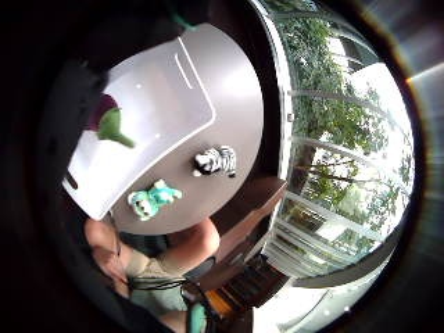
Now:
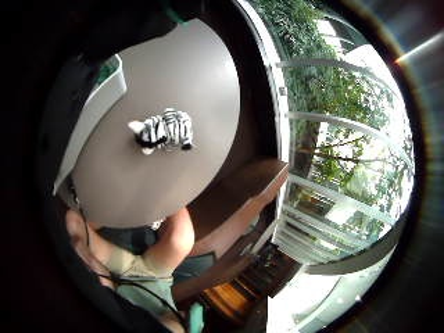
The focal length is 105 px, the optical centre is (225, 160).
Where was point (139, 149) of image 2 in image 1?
[191, 172]
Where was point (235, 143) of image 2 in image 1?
hidden
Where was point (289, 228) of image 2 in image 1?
[279, 241]
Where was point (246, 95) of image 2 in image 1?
hidden
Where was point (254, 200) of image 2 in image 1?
[255, 213]
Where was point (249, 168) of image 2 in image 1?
[251, 183]
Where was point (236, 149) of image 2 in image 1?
hidden
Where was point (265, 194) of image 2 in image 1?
[265, 208]
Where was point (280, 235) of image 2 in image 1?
[271, 247]
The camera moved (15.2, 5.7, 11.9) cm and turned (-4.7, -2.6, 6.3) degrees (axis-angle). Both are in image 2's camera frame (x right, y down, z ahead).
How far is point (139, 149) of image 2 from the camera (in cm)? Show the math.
Match in image 1: (191, 172)
Lens distortion: too large to triangulate
Depth ~ 25.9 cm
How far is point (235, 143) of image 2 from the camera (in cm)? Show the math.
Match in image 1: hidden, so can't triangulate
Depth ~ 114.5 cm
